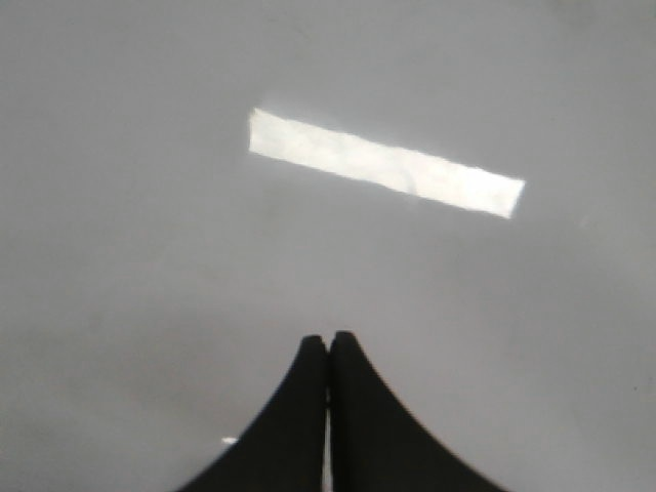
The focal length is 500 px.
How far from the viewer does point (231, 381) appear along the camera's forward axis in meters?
0.19

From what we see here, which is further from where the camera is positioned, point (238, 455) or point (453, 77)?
point (453, 77)

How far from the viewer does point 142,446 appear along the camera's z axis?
179 mm

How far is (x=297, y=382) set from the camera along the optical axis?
90 millimetres

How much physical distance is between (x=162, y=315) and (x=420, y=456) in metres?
0.15

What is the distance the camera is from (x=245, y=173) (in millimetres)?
211

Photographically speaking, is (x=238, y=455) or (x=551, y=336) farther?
(x=551, y=336)

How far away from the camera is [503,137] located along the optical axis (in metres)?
0.22

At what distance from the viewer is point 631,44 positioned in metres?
0.24

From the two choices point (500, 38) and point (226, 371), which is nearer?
point (226, 371)

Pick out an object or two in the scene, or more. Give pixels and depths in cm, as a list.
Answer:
- board (154, 256): 19.9 cm

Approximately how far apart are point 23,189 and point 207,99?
3.26 inches

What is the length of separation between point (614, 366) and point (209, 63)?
0.693 feet

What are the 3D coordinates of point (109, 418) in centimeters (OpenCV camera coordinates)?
(-8.0, 6.6, 18.2)

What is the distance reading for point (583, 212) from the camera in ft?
0.70

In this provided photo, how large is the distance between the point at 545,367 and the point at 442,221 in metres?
0.07

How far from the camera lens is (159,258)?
199 millimetres

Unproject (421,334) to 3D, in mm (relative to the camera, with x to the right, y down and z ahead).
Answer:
(35, 39, 196)
